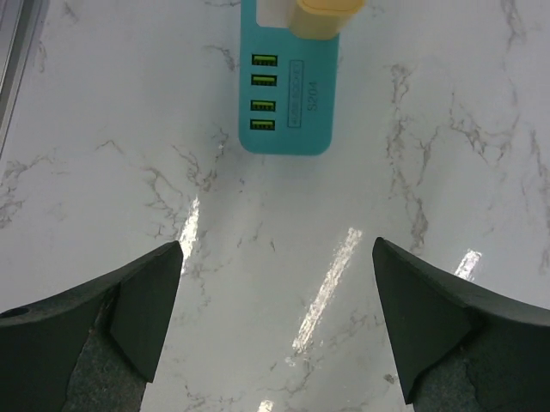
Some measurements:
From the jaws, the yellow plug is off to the right as seen in the photo.
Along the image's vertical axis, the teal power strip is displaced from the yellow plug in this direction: down.
